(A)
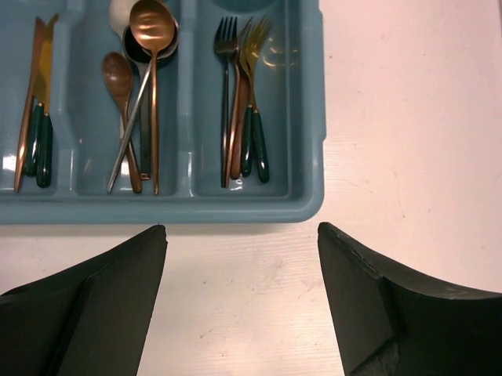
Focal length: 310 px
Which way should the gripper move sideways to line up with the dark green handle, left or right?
Left.
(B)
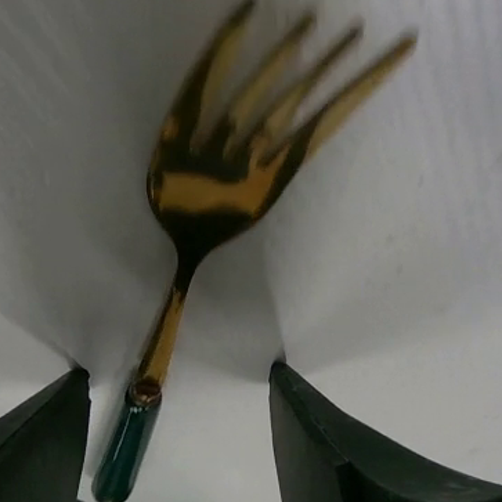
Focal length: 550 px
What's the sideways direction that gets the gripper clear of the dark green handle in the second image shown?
Right.
